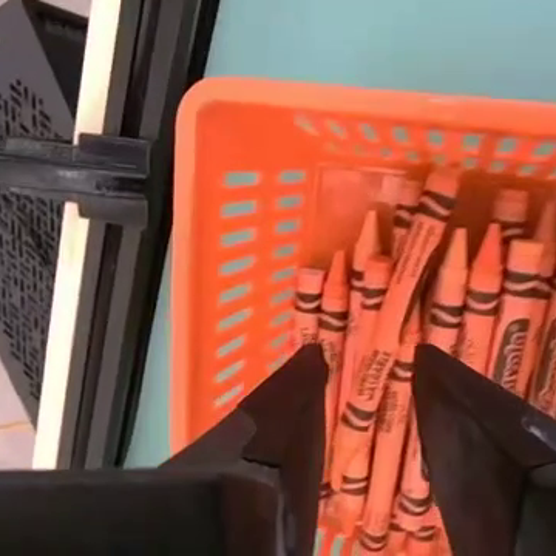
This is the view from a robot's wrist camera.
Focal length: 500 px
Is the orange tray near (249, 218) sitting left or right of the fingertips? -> left
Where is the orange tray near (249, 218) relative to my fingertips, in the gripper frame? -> 29 mm to the left, 27 mm up, 27 mm forward
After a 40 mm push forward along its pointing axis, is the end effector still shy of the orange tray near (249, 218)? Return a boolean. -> false
